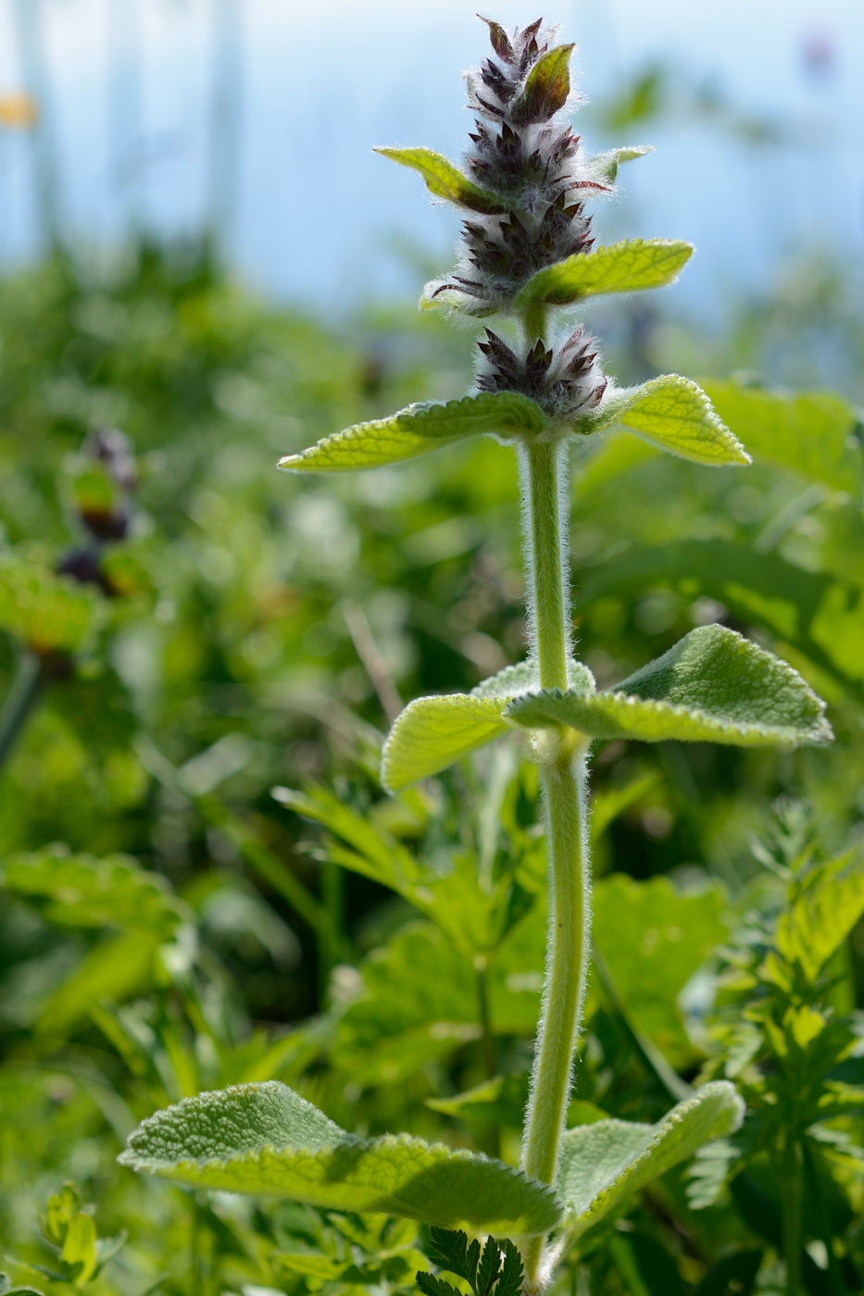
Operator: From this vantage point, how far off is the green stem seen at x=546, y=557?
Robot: 29.9 centimeters
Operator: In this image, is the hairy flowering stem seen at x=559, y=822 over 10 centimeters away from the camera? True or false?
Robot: True
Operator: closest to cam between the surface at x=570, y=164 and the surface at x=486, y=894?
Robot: The surface at x=570, y=164
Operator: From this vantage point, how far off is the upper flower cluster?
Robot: 30.2 centimeters
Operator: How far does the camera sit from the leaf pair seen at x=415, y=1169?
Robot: 28.9 centimeters
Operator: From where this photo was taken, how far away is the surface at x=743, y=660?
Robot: 29.4 centimeters
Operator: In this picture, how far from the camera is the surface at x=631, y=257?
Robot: 28.9 centimeters
